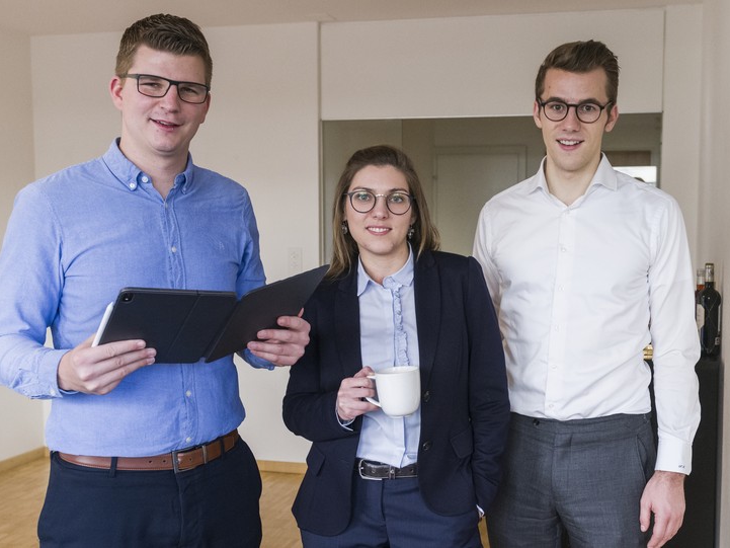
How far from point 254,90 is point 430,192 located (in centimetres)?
137

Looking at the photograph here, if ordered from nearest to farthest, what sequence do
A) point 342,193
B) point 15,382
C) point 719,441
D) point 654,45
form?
point 15,382 → point 342,193 → point 719,441 → point 654,45

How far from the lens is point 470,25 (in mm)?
4820

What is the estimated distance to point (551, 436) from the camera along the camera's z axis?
184 centimetres

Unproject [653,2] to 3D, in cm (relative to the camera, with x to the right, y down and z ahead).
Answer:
(169, -159, 449)

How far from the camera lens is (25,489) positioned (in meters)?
4.91

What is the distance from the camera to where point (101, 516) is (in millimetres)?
1588

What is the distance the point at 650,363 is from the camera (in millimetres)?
3145

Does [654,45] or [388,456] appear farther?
[654,45]

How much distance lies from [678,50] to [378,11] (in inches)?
71.5

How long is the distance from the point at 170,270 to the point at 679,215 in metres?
1.19

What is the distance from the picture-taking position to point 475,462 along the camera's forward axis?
68.7 inches

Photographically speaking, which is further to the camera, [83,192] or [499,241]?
[499,241]

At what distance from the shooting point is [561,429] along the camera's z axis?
6.00 feet

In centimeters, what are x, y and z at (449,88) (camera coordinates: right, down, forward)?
(53, -117, 488)

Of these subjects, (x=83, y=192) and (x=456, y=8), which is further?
(x=456, y=8)

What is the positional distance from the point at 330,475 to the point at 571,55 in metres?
1.13

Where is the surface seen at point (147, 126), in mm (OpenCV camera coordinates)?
(-456, -310, 1643)

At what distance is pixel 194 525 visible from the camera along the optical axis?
1676 millimetres

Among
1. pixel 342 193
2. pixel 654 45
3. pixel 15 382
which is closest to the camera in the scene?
pixel 15 382

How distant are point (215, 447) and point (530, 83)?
144 inches

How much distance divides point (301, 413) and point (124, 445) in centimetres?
38

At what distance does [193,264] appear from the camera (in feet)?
5.74
